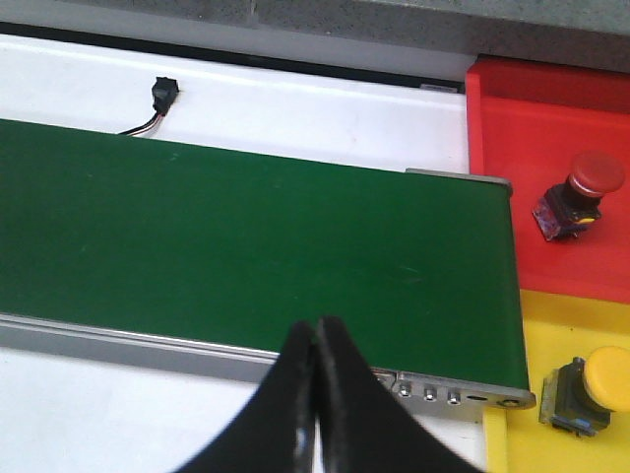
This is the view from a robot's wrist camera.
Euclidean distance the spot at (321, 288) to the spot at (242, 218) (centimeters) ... 7.4
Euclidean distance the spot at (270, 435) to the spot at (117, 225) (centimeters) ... 28.3
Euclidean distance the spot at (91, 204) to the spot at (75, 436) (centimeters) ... 15.1
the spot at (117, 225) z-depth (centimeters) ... 32.1
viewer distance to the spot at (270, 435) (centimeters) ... 7.0
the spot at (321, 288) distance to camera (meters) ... 0.302
